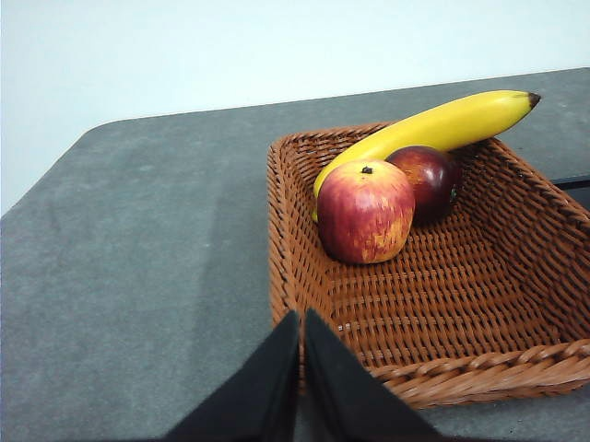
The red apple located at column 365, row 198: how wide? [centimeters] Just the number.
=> 6.6
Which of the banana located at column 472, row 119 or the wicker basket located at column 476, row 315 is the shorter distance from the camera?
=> wicker basket
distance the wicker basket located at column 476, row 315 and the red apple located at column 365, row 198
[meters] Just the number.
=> 0.101
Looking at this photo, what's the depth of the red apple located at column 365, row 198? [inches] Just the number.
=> 10.8
